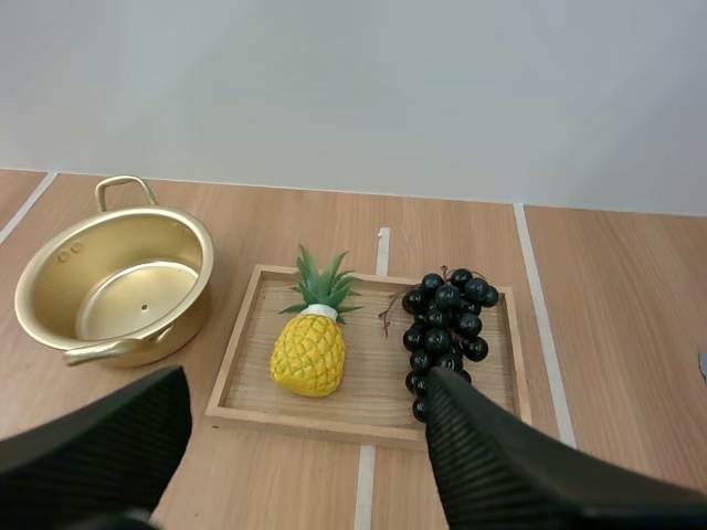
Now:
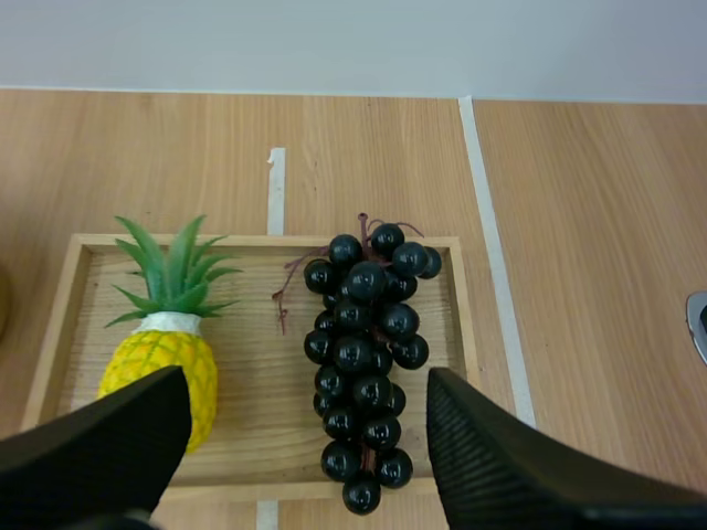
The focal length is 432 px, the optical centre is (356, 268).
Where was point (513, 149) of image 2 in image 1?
[554, 238]
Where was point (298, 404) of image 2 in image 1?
[394, 385]
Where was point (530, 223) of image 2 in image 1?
[567, 287]
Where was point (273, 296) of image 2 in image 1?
[379, 315]
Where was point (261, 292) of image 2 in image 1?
[371, 312]
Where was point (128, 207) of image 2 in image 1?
[285, 255]
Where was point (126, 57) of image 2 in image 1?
[295, 168]
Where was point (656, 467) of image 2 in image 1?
[675, 470]
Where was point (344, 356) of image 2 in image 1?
[431, 340]
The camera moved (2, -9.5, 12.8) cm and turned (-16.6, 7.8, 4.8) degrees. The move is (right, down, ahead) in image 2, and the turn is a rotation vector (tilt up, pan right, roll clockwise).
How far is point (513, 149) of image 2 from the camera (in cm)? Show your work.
Same point in image 1: (554, 238)
Lens distortion: small
Without the rotation = (554, 238) rotated by (16.6, -7.8, -4.8) degrees = (489, 96)
Disparity in y = 96 - 149 = -53 px
Pixels from centre = 96 - 268 = -172 px
Depth = (focal length · move down - pixels from centre · move ahead) / disparity = (432 · (-9.5) - (-172) · 12.8) / (-53) = (-4104 - (-2201.6)) / (-53) = -1902.4 / (-53) = 35.9 cm
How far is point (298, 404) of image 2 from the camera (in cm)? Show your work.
Same point in image 1: (394, 385)
Lens distortion: small
Without the rotation = (394, 385) rotated by (16.6, -7.8, -4.8) degrees = (339, 256)
Disparity in y = 256 - 404 = -148 px
Pixels from centre = 256 - 268 = -12 px
Depth = (focal length · move down - pixels from centre · move ahead) / disparity = (432 · (-9.5) - (-12) · 12.8) / (-148) = (-4104 - (-153.6)) / (-148) = -3950.4 / (-148) = 26.7 cm
